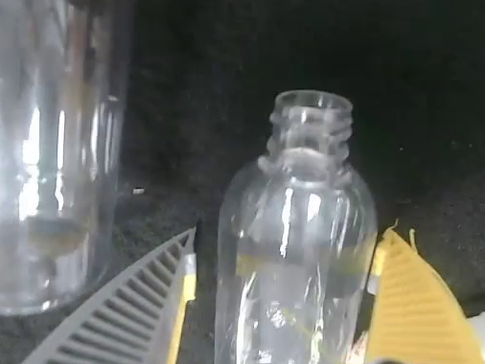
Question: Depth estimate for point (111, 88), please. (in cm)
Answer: 12.5

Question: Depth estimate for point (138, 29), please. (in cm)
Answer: 12.0

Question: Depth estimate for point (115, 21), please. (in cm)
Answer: 11.8

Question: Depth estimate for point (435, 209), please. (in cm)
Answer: 14.1

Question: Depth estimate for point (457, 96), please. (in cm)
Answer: 12.6

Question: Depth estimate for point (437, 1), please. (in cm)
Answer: 11.6

